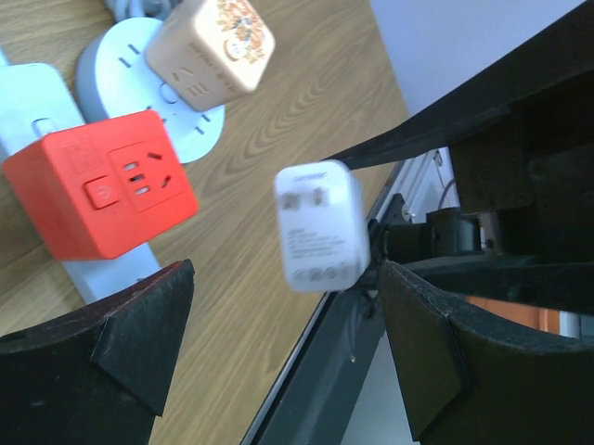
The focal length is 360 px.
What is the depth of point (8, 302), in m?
0.20
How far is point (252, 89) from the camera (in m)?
0.24
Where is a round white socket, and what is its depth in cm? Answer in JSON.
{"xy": [116, 82], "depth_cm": 22.5}
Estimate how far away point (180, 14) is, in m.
0.22
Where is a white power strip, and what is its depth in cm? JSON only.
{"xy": [38, 107], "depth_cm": 19.5}
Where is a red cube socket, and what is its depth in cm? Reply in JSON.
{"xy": [104, 185], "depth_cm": 16.0}
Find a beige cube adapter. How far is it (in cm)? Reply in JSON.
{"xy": [211, 50], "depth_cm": 21.5}
